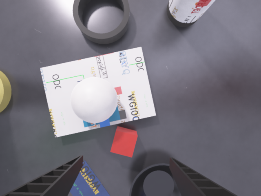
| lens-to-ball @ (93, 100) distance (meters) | 0.191 |
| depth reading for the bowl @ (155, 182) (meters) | 0.273 |
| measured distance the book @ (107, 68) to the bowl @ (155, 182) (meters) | 0.219 |
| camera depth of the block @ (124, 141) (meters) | 0.240 |
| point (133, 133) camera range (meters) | 0.250 |
